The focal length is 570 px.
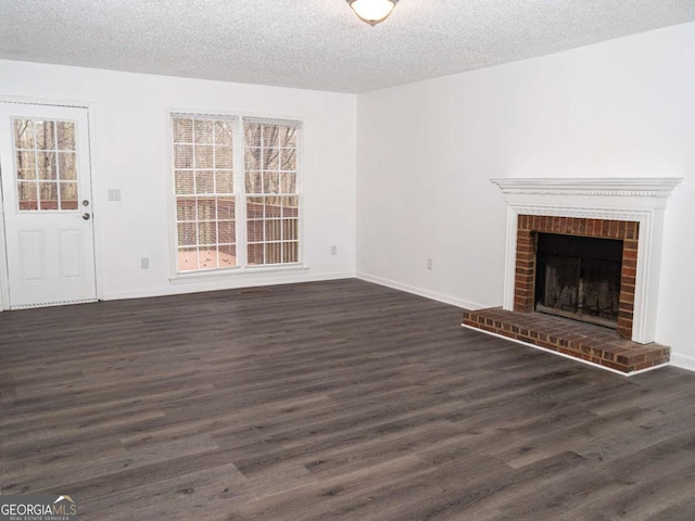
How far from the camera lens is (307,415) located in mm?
3303

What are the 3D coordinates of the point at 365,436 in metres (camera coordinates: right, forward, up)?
(0.09, 3.03, -0.93)

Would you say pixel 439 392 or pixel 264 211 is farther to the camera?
pixel 264 211

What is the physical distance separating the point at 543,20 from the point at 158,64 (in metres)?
3.73

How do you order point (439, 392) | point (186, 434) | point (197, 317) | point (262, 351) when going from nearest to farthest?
point (186, 434) → point (439, 392) → point (262, 351) → point (197, 317)

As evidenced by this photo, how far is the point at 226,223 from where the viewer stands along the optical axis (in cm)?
705

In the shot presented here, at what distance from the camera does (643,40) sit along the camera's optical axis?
435cm

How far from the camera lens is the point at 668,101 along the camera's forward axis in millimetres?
4223

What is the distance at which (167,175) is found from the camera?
6578mm

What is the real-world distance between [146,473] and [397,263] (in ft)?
16.0

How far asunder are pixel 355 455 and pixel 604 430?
140 centimetres

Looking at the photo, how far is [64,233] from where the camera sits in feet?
20.1

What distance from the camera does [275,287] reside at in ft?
23.8

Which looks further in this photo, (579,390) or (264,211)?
(264,211)

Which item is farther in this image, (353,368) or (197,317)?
(197,317)

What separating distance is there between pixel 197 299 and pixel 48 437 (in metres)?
3.55

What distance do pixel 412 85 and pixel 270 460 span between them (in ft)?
16.7

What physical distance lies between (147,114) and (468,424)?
5.02 m

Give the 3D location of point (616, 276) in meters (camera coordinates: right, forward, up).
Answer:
(2.22, 4.74, -0.13)

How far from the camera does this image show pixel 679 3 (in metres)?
3.62

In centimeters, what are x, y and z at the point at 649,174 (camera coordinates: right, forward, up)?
(231, 438, 66)

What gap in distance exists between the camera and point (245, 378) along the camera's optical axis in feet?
12.8

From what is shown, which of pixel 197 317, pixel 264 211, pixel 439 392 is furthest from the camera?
pixel 264 211
